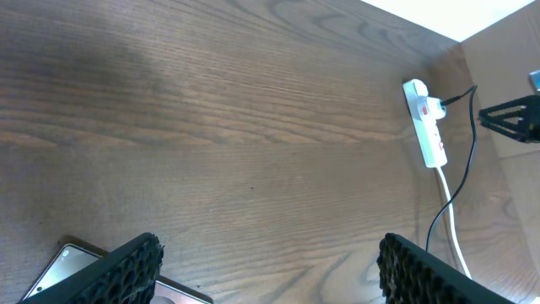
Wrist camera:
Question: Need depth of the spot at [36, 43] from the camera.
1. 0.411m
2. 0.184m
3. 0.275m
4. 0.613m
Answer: 3

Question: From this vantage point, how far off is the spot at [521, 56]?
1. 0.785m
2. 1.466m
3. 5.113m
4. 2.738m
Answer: 1

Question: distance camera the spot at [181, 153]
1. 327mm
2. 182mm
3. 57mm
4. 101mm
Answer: 1

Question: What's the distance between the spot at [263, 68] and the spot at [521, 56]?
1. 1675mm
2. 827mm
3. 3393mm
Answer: 2

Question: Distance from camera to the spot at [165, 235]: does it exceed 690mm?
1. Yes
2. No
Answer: 2

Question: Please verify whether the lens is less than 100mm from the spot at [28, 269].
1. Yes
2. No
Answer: 2

